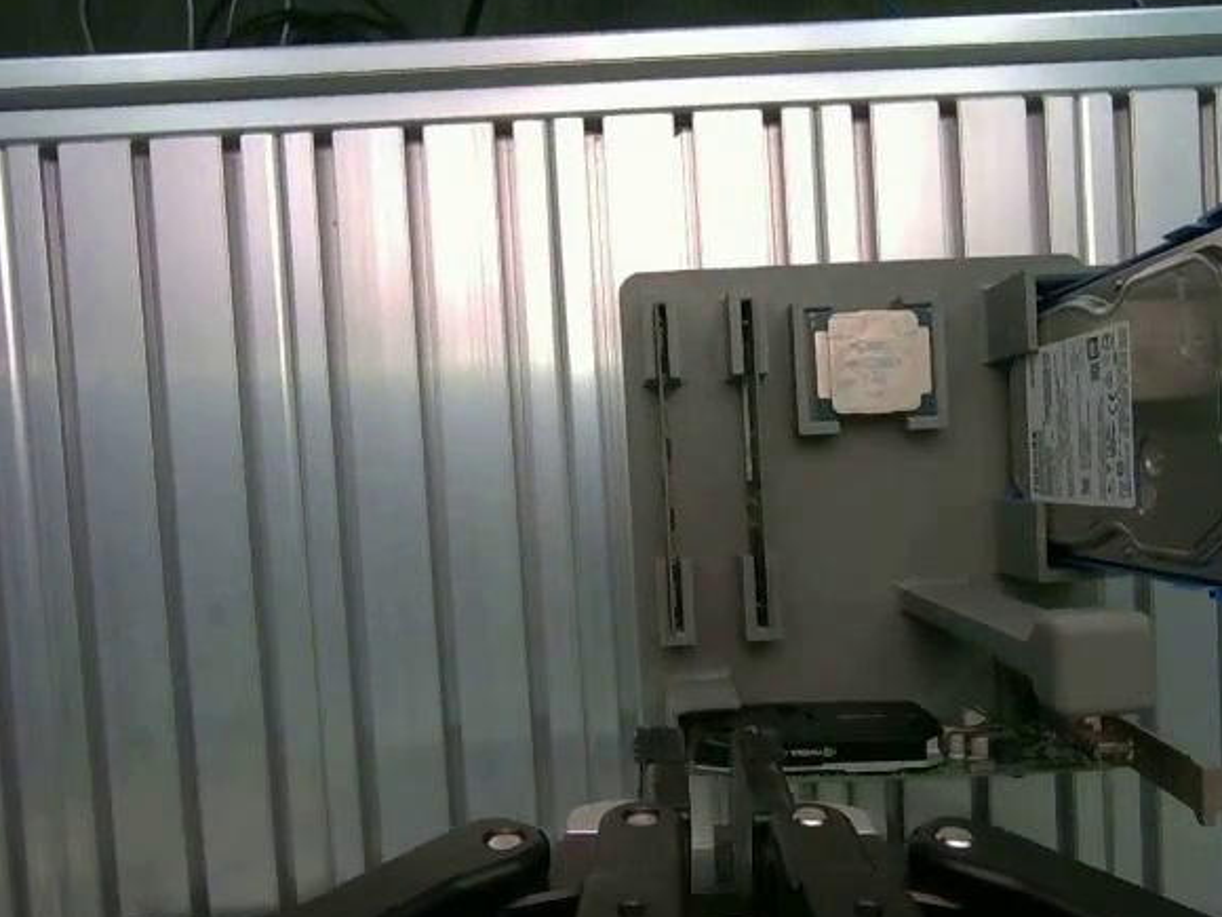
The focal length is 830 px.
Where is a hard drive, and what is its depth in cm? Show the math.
Position in the image: (1161, 420)
Opposite edges: (1163, 248), (1173, 577)
Size in the image = √((1173 - 1163)² + (577 - 248)²) = 329 px
True size ≈ 10.2 cm
Distance = focal length × true size / size in the image = 830 × 10.2 / 329 = 25.7 cm
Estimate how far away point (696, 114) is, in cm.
36.7
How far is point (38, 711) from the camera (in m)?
0.365
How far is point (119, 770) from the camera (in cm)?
36.7
